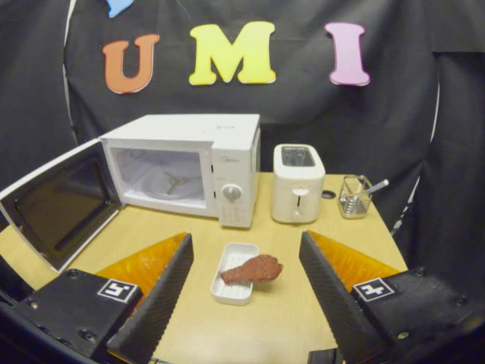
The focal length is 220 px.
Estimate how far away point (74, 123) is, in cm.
99.8
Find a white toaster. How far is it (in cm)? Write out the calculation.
Location: (298, 184)
Endpoints: (274, 183), (323, 184)
Apparent size = √((323 − 274)² + (184 − 183)²) = 49 px
Physical size ≈ 11.5 cm
Distance from the camera = focal length × physical size ÷ apparent size = 220 × 11.5 ÷ 49 = 51.6 cm
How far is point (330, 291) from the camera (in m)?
0.078
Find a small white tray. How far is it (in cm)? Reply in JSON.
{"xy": [232, 293], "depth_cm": 31.5}
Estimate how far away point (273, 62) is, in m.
0.789
